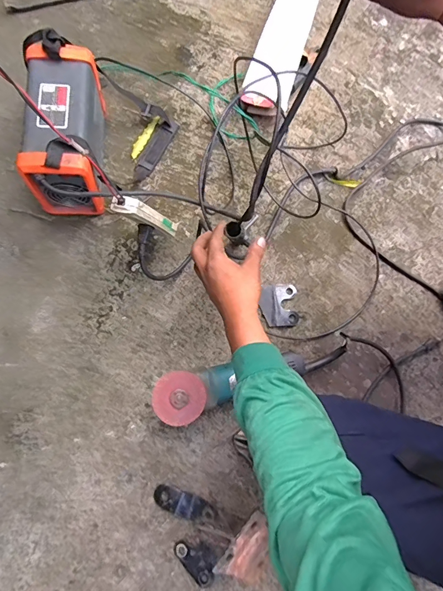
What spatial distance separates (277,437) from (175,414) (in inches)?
9.83

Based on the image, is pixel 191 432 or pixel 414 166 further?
pixel 414 166

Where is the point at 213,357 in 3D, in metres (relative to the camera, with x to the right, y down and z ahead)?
(-0.015, 0.117, 0.706)

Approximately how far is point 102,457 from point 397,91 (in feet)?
3.292

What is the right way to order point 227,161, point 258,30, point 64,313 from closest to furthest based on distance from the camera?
point 64,313, point 227,161, point 258,30

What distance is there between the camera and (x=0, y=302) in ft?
2.314

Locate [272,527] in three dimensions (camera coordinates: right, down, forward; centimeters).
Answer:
(4.8, 21.6, 34.7)

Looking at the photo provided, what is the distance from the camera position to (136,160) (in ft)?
2.561

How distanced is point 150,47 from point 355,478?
3.139 feet

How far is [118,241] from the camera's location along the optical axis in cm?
73.6

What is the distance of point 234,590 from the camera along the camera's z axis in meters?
0.641

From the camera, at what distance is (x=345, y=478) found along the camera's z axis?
1.205 feet

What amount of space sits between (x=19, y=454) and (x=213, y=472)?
1.134 feet

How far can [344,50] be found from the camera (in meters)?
0.886

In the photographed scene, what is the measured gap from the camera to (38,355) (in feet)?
2.271

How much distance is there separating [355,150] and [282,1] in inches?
16.21

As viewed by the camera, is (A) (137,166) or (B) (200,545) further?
(A) (137,166)

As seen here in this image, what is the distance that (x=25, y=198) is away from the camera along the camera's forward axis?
2.437 ft

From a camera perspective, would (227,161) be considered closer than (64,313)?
No

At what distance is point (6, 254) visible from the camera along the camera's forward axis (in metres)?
0.721

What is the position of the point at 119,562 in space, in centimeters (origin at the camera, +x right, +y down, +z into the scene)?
(-17.4, 45.7, 63.7)

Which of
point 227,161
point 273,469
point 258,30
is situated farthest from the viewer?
point 258,30

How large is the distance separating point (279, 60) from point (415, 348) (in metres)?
0.692
